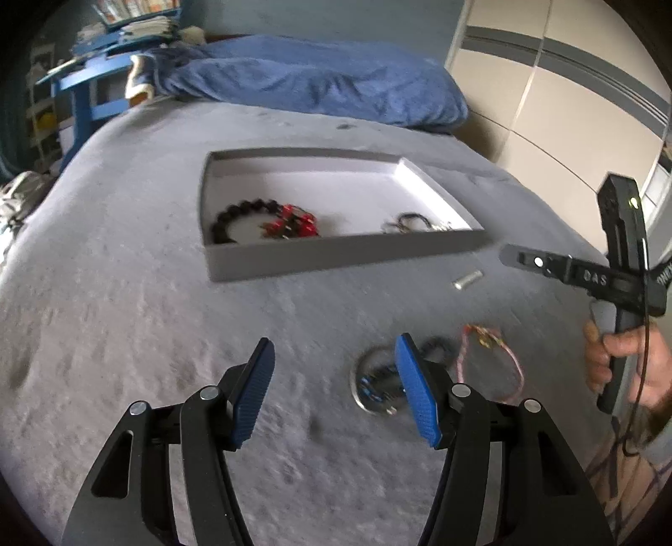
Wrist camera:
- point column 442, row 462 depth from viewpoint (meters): 0.117
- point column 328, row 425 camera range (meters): 0.128
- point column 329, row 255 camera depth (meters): 0.202
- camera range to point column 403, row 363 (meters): 0.101
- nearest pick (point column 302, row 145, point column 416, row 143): point column 302, row 145
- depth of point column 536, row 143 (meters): 0.968
